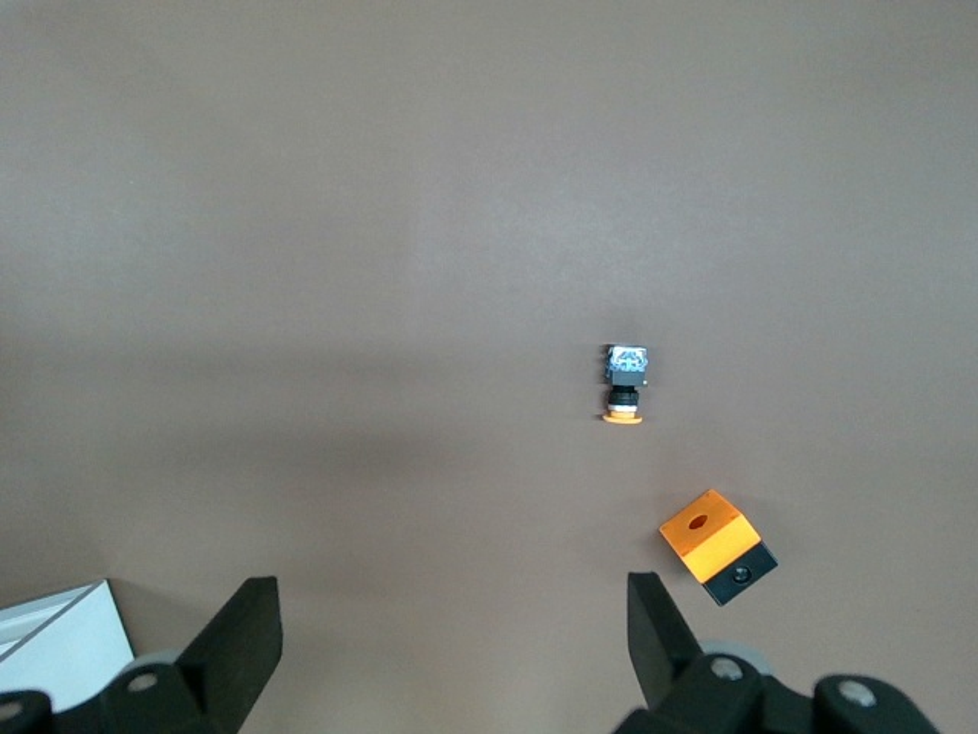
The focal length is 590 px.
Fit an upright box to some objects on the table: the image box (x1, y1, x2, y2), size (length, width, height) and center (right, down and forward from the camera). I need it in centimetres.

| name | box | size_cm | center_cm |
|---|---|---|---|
| orange and black block | [660, 489, 778, 606] | [7.3, 7.2, 7.5] | [22.4, 17.5, 58.8] |

